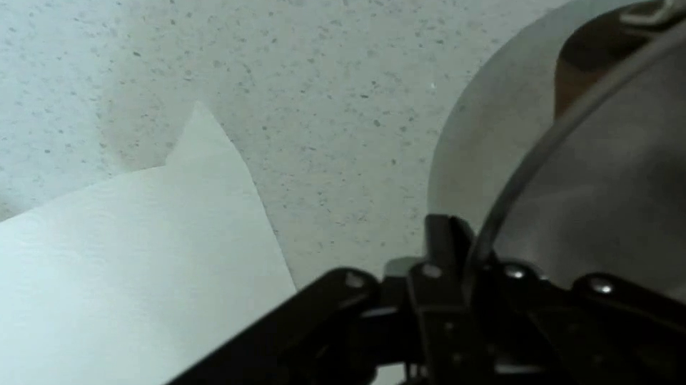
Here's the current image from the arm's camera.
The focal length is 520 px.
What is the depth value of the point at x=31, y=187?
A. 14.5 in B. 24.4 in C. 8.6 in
A
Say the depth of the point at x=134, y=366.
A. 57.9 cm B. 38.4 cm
B
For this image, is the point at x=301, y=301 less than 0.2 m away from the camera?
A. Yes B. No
A
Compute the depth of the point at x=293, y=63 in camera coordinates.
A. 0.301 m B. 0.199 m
A
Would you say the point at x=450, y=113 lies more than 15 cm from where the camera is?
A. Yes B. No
A
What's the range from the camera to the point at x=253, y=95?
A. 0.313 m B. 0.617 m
A
